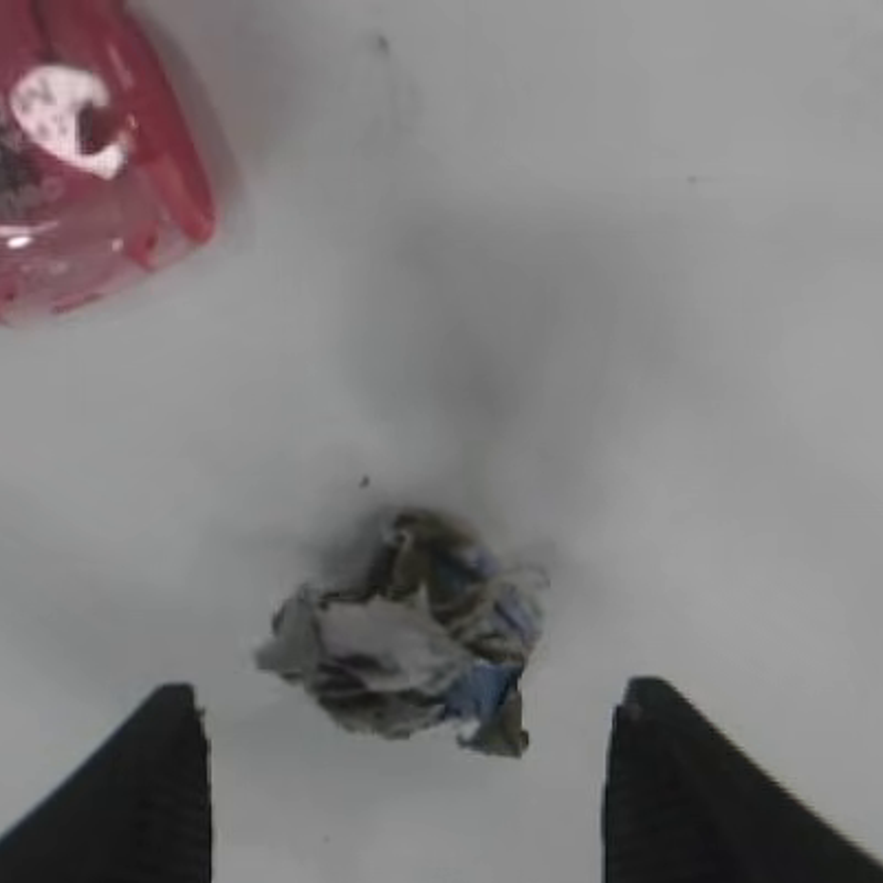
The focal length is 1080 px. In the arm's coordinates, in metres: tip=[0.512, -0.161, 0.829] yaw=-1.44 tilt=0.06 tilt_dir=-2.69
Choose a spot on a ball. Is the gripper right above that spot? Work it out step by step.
Ball: pixel (406, 644)
Where the gripper would land: (400, 664)
Gap right in the image ≈ 0.001 m
Gap up in the image ≈ 0.004 m
Image right, in the arm's axes = (cos(yaw), sin(yaw)) = (cos(-1.44), sin(-1.44)) = (0.130, -0.991)
Image up, in the arm's axes = (-sin(yaw), cos(yaw)) = (0.991, 0.130)
Move = gap right * image right + gap up * image up = 0.001 * (0.130, -0.991) + 0.004 * (0.991, 0.130) = (0.004, 0.000) m
Goal = tip + move = (0.512, -0.161) + (0.004, 0.000) = (0.516, -0.161) m
Distance to move = sqrt(0.004^2 + 0.000^2) = 0.004 m
Lined up (within 0.02 m)? 0.004 < 0.02, so yes
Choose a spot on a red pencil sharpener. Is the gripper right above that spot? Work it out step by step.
Red pencil sharpener: pixel (16, 155)
Where the gripper would land: (400, 664)
Gap right in the image ≈ -0.041 m
Gap up in the image ≈ 0.056 m
Image right, in the arm's axes = (cos(yaw), sin(yaw)) = (cos(-1.44), sin(-1.44)) = (0.130, -0.991)
Image up, in the arm's axes = (-sin(yaw), cos(yaw)) = (0.991, 0.130)
Move = gap right * image right + gap up * image up = -0.041 * (0.130, -0.991) + 0.056 * (0.991, 0.130) = (0.050, 0.048) m
Goal = tip + move = (0.512, -0.161) + (0.050, 0.048) = (0.562, -0.113) m
Distance to move = sqrt(0.050^2 + 0.048^2) = 0.069 m
Lined up (within 0.02 m)? 0.069 >= 0.02, so no
